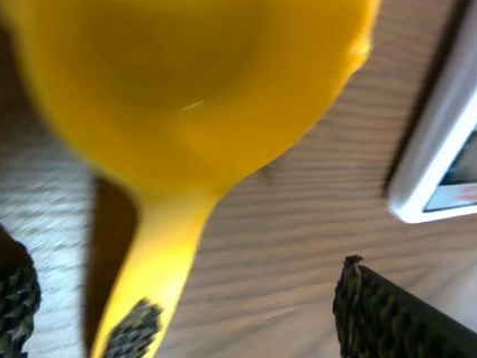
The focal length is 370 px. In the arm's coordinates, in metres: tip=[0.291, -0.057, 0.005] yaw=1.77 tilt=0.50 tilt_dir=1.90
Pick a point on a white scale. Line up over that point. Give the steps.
White scale: pixel (471, 167)
Spot straight below the gripper: (183, 282)
Error right in the image ≈ 0.132 m
Error up in the image ≈ 0.008 m
Image right, in the arm's axes = (cos(yaw), sin(yaw)) = (cos(1.77), sin(1.77)) = (-0.198, 0.980)
Image up, in the arm's axes = (-sin(yaw), cos(yaw)) = (-0.980, -0.198)
Move = error right × image right + error up × image up = 0.132 × (-0.198, 0.980) + 0.008 × (-0.980, -0.198) = (-0.034, 0.128) m
New position = tip + move = (0.291, -0.057) + (-0.034, 0.128) = (0.257, 0.071) m
Length of the move = √((-0.034)² + 0.128²) = 0.132 m
Lined up to begin with (within 0.02 m)? 0.132 ≥ 0.02, so no
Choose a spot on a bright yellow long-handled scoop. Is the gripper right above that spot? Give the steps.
Bright yellow long-handled scoop: pixel (191, 52)
Spot straight below the gripper: (183, 282)
Error right in the image ≈ 0.006 m
Error up in the image ≈ 0.057 m
Image right, in the arm's axes = (cos(yaw), sin(yaw)) = (cos(1.77), sin(1.77)) = (-0.198, 0.980)
Image up, in the arm's axes = (-sin(yaw), cos(yaw)) = (-0.980, -0.198)
Move = error right × image right + error up × image up = 0.006 × (-0.198, 0.980) + 0.057 × (-0.980, -0.198) = (-0.057, -0.005) m
New position = tip + move = (0.291, -0.057) + (-0.057, -0.005) = (0.234, -0.062) m
Length of the move = √((-0.057)² + (-0.005)²) = 0.057 m
Lined up (within 0.02 m)? 0.057 ≥ 0.02, so no
